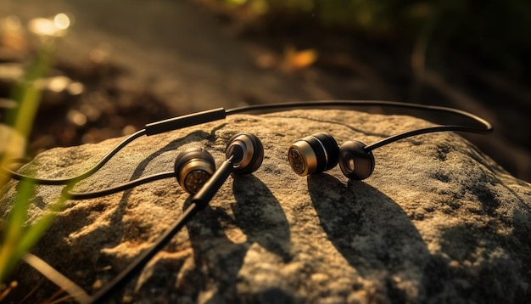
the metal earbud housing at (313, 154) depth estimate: 0.27 m
